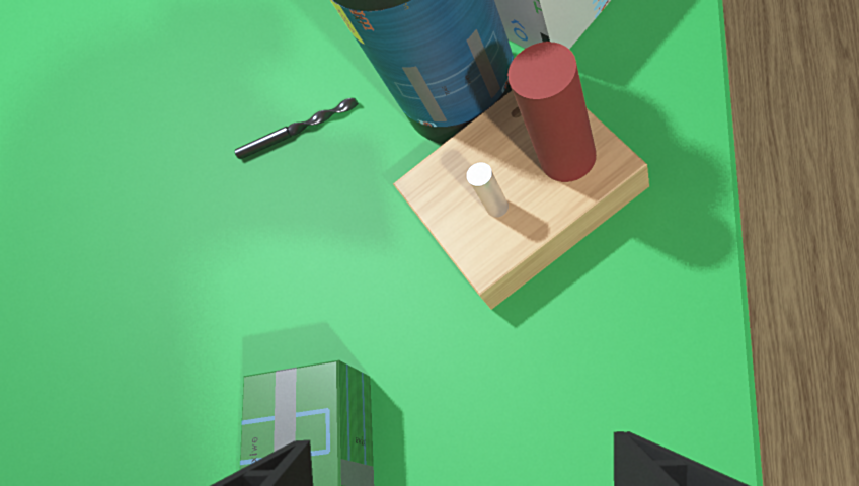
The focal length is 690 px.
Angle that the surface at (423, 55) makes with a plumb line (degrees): 0°
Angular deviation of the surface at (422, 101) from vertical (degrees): 0°
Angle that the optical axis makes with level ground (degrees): 60°
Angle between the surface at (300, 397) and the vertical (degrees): 90°
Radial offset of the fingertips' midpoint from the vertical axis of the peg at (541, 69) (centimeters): 12.5 cm
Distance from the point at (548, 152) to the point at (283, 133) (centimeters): 14.5 cm
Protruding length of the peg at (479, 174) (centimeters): 2.7 cm
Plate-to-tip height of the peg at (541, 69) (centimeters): 5.5 cm
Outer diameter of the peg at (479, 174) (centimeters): 0.9 cm
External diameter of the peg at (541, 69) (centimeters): 2.1 cm
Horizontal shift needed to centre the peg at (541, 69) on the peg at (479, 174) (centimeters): 3.2 cm
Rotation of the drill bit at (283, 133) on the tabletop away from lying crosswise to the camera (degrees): 15°
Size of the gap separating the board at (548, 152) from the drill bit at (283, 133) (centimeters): 6.0 cm
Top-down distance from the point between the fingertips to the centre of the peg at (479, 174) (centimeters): 11.0 cm
